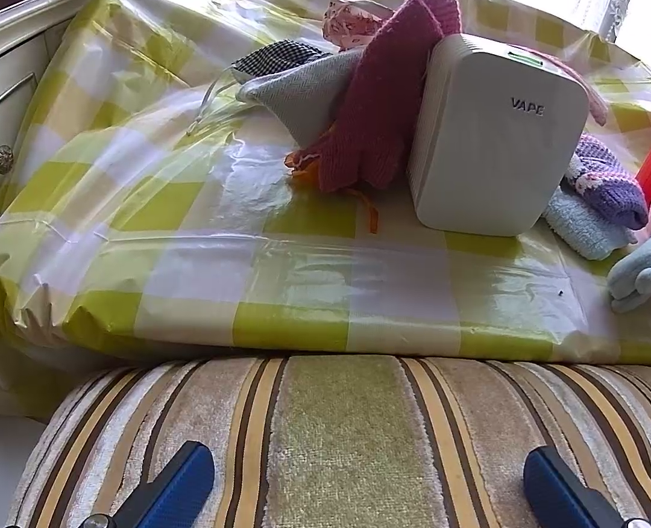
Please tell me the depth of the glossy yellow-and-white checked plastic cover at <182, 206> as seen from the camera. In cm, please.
24.6cm.
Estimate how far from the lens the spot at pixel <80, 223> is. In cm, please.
22.7cm.
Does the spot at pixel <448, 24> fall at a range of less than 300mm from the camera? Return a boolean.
True
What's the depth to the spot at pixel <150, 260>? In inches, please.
8.2in.
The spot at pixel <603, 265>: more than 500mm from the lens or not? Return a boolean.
False
